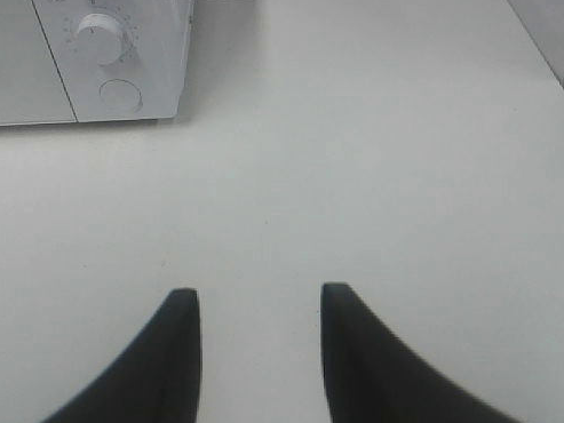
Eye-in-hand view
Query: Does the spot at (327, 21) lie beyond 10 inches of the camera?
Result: Yes
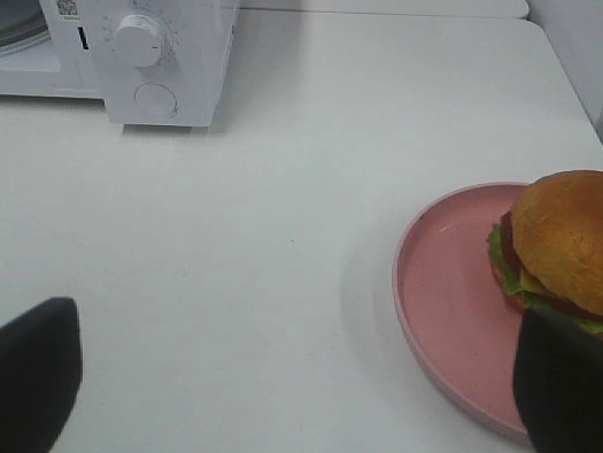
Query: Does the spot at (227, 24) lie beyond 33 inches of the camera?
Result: No
